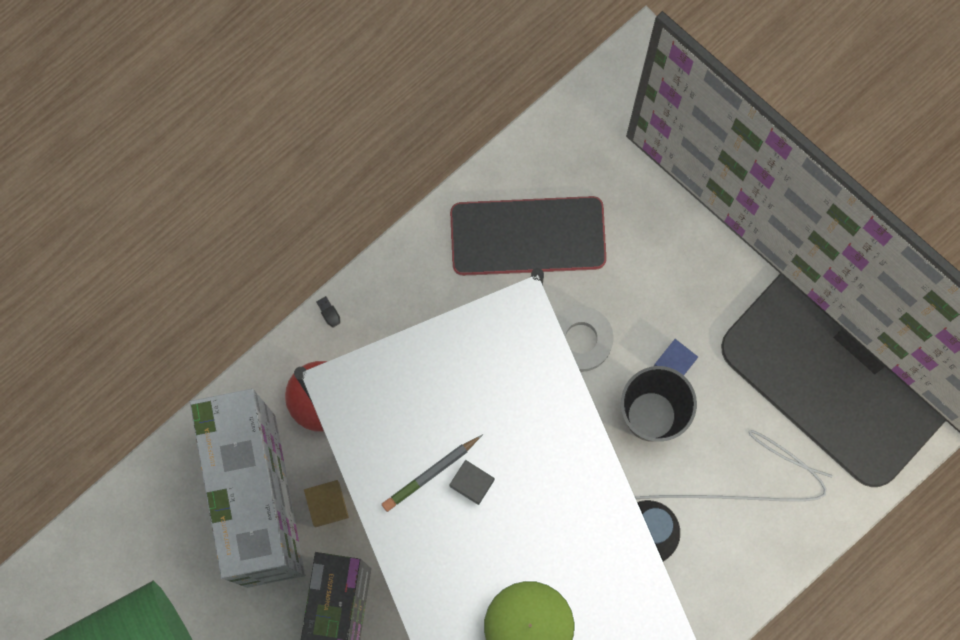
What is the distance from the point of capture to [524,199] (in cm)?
215.1

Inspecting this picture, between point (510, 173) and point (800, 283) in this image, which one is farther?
point (510, 173)

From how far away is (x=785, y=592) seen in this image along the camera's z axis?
209.1 centimetres

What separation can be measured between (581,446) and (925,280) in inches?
13.23

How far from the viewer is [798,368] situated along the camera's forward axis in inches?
83.39

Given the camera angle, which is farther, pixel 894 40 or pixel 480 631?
pixel 894 40

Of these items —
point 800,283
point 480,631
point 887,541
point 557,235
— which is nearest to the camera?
point 480,631

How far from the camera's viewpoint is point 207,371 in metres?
2.938

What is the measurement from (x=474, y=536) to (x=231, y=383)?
0.623 m

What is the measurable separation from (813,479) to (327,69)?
117.1 cm

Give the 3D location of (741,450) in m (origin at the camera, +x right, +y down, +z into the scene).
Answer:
(0.260, 0.130, 2.115)

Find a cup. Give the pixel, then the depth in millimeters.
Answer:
[658,404], 2119 millimeters

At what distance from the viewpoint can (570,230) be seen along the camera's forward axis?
2.144 meters

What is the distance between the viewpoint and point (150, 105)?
300.1cm

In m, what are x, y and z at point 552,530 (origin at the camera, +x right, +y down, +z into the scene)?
(0.053, 0.155, 1.564)

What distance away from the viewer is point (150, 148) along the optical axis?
2.991 meters

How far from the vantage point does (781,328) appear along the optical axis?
6.971 feet

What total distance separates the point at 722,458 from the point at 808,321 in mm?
162
